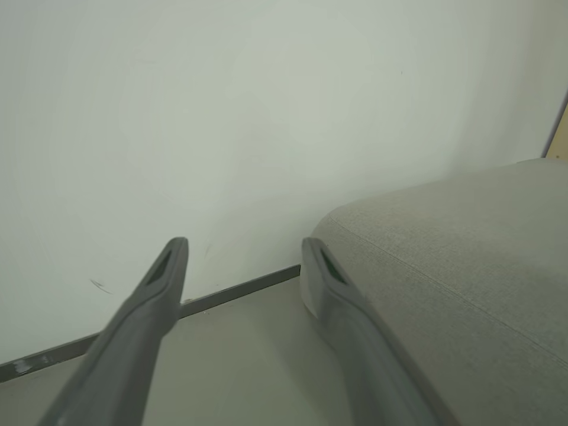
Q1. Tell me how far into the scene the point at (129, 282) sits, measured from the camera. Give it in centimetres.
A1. 65.8 cm.

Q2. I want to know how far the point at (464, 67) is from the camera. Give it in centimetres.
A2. 100.9 cm.

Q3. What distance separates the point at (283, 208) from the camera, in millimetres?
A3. 842 mm.

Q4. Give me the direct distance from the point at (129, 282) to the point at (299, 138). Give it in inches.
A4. 21.8 in.

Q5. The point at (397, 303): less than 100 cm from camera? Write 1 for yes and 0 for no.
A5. 1

